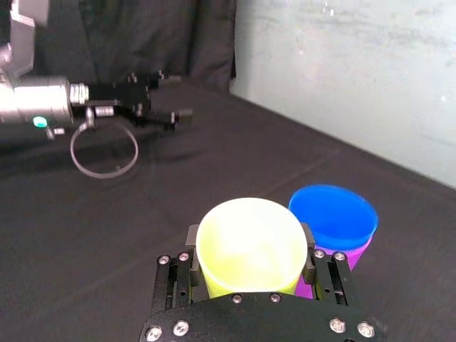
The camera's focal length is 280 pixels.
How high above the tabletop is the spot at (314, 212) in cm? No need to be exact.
7

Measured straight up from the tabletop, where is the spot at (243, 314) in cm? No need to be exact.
13

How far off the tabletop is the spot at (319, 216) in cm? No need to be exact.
7

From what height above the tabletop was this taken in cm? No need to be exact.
23

